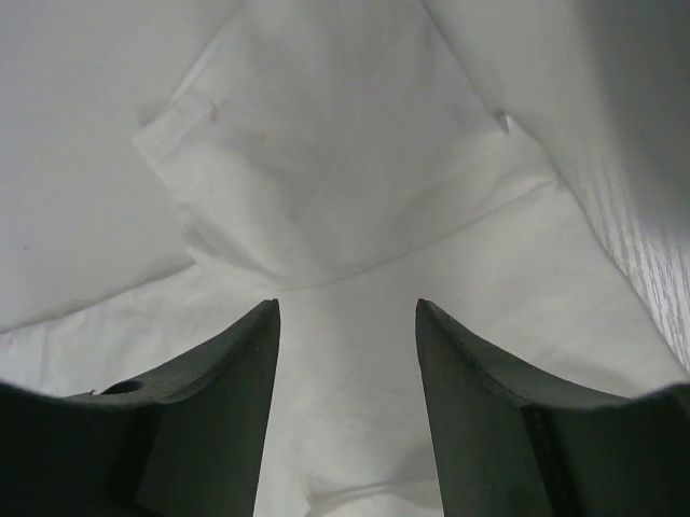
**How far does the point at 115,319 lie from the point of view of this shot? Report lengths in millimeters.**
335 mm.

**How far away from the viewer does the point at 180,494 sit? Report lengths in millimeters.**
69 mm.

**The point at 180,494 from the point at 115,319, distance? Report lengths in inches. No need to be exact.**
12 in.

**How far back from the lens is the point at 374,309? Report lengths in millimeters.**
251 mm.

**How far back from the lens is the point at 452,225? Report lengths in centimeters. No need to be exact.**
22 cm.

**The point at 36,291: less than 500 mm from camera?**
Yes.

